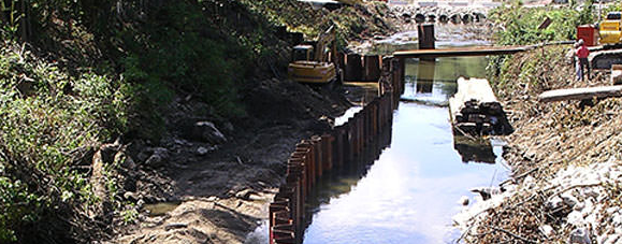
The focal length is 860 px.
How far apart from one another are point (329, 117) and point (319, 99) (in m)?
1.96

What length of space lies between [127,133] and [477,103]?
1109cm

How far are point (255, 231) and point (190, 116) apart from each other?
750 centimetres

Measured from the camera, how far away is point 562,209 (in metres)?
14.3

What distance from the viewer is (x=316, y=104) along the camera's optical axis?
27106mm

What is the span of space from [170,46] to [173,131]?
3240 mm

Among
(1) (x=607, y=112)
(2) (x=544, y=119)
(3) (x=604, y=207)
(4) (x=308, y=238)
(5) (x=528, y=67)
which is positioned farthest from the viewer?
(5) (x=528, y=67)

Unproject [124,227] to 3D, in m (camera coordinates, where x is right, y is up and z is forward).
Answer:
(-3.22, -1.81, 14.64)

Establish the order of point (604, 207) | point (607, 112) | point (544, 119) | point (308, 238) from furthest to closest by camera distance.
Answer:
point (544, 119) → point (607, 112) → point (308, 238) → point (604, 207)

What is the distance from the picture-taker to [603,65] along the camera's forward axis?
25808 mm

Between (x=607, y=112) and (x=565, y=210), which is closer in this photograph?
(x=565, y=210)

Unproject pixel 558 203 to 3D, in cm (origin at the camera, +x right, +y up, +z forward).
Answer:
(410, -136, 1432)

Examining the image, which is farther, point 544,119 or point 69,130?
point 544,119

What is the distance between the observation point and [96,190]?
1513 cm

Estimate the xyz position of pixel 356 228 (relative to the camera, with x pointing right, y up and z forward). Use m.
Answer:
(0.86, -2.04, 16.44)

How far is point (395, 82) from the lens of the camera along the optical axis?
34.3 meters

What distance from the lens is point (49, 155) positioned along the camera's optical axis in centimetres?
1390

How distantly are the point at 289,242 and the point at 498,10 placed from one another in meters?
66.6

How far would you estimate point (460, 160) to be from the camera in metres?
22.6

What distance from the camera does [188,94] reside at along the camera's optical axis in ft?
77.7

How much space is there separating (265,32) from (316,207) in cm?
1647

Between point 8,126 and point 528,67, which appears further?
point 528,67

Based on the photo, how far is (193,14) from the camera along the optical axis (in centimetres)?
2548
